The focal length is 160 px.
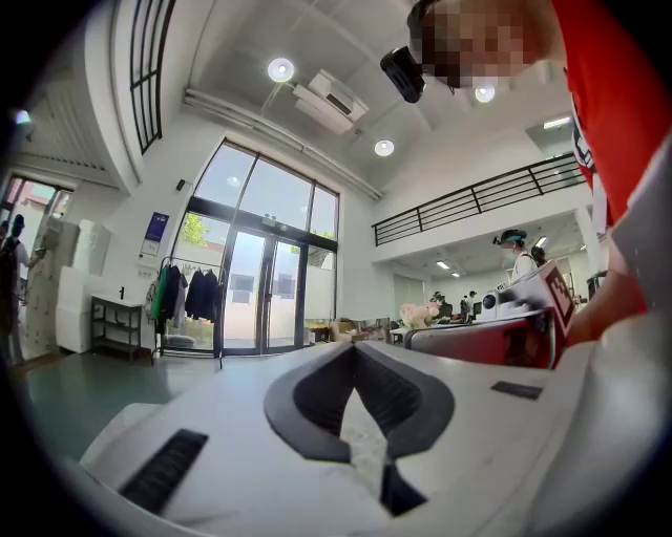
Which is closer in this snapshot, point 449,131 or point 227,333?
point 227,333

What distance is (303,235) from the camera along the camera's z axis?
3190mm

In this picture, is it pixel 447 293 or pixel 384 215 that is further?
pixel 447 293

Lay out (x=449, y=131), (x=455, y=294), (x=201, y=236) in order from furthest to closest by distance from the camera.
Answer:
(x=455, y=294)
(x=449, y=131)
(x=201, y=236)

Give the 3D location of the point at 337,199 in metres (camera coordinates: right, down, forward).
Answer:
(-0.223, -1.744, 4.070)

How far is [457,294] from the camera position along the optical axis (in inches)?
218.44

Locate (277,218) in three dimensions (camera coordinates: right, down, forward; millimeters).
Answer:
(-1337, -906, 2908)

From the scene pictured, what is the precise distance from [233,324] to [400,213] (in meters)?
4.226

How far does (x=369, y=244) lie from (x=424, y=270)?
2.657m

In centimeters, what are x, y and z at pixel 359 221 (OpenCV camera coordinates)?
(36.9, -115.3, 416.2)

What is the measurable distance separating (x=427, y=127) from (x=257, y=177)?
4251mm

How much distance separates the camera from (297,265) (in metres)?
3.027

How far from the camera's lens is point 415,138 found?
3411 millimetres

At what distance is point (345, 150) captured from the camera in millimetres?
3869

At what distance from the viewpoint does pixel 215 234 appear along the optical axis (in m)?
2.111

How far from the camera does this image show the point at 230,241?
7.401ft

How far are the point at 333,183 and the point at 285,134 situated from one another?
1588 millimetres

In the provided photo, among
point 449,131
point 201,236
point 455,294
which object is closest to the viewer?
point 201,236

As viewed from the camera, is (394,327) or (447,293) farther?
(447,293)

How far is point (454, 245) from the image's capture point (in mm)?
3319

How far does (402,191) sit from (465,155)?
1801 millimetres

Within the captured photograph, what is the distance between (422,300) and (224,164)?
7.301m

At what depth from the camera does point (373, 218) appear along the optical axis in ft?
14.970
